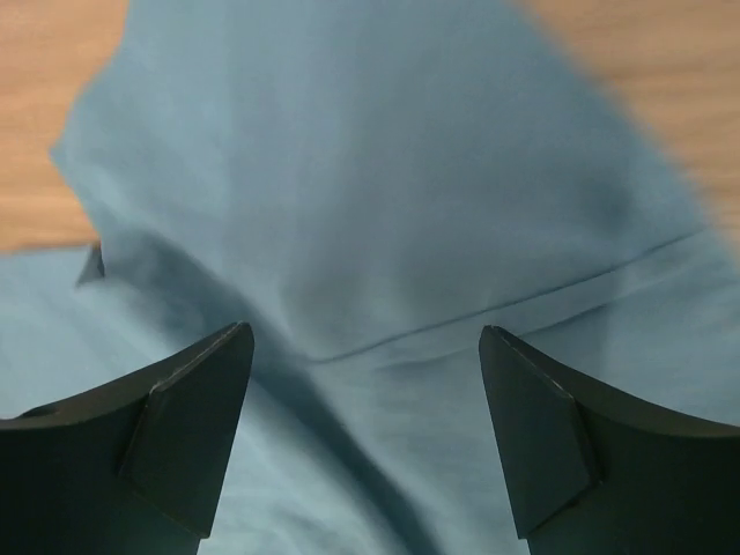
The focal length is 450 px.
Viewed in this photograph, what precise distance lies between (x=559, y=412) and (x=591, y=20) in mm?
109

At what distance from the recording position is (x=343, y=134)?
16.1 cm

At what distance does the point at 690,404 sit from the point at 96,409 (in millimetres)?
155

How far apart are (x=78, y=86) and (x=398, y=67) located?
156 mm

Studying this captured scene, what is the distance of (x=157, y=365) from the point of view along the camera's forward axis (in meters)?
0.101

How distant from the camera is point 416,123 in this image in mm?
151

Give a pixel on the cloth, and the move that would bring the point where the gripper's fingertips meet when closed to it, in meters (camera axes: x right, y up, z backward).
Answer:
(382, 197), offset (0.006, 0.046, -0.011)

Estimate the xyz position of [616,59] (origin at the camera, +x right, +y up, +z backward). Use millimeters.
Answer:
(69, 61, -126)

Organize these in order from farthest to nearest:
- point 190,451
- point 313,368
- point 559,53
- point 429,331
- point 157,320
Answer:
point 157,320
point 313,368
point 429,331
point 559,53
point 190,451

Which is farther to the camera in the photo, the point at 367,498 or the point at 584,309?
the point at 367,498

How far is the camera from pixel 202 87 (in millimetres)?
181

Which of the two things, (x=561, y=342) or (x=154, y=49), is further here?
(x=154, y=49)

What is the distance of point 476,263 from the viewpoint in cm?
15.1

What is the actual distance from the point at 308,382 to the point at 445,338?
0.205ft

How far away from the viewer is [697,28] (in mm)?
118

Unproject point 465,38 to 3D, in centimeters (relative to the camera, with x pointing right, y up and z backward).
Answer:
(2.9, 7.4, -14.0)

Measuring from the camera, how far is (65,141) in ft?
0.709

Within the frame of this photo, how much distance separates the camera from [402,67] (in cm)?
14.9
